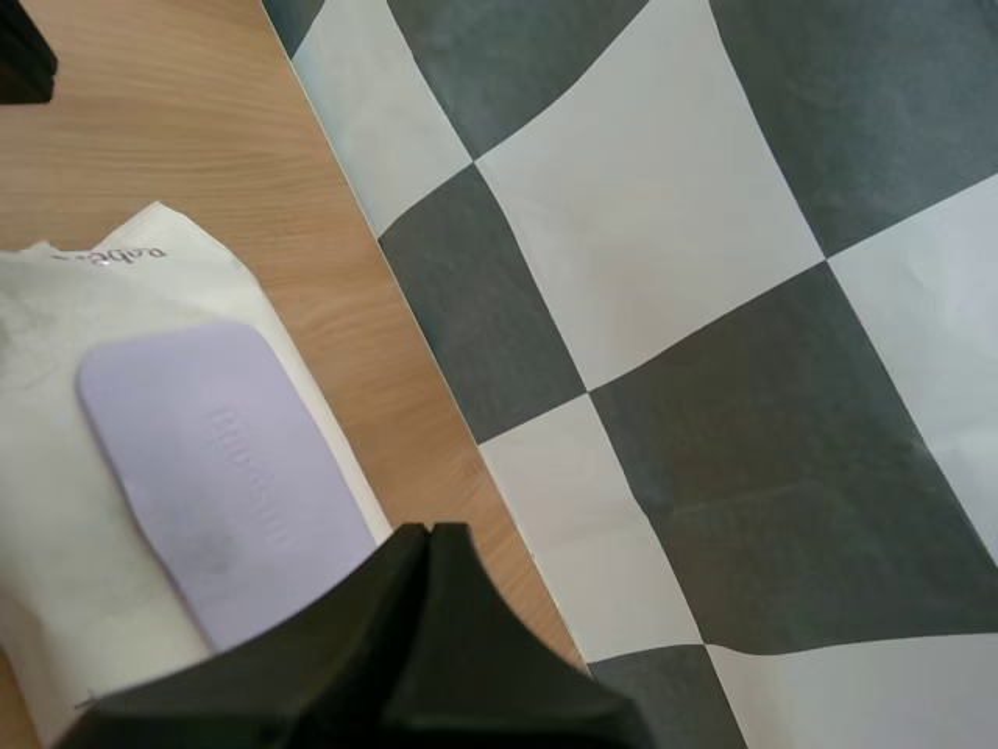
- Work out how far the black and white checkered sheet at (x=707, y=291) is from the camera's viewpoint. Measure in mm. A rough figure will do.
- 279 millimeters
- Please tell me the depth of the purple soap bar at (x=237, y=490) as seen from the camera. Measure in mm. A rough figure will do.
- 191 millimeters
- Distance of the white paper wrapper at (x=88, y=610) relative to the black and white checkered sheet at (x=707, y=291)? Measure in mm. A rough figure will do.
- 259 millimeters
